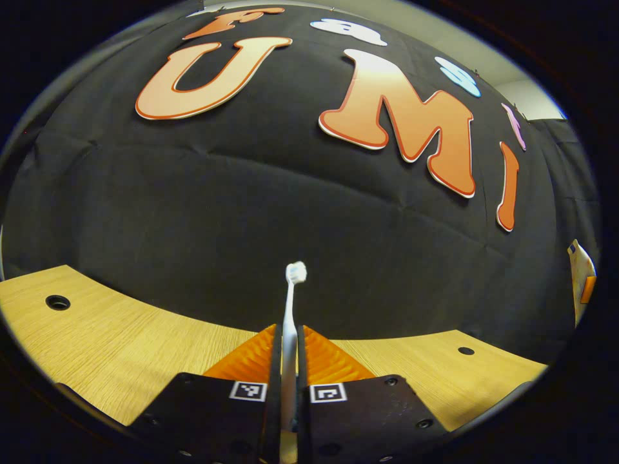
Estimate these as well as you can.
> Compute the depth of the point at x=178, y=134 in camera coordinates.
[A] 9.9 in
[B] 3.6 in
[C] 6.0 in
[A] 9.9 in
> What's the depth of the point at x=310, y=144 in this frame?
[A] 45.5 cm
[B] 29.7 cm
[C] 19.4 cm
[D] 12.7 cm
[B] 29.7 cm
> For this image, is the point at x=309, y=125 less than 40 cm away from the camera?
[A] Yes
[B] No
[A] Yes
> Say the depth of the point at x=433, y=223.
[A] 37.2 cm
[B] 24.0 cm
[A] 37.2 cm
